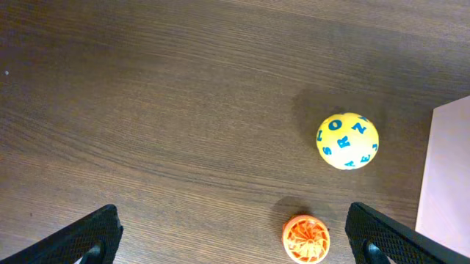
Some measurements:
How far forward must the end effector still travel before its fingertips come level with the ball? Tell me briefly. Roughly 153mm.
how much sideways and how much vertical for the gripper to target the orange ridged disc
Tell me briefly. Jog 79mm to the right and 147mm down.
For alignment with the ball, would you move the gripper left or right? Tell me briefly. The answer is right.
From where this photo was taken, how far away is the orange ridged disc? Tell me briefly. The camera is 265mm from the orange ridged disc.
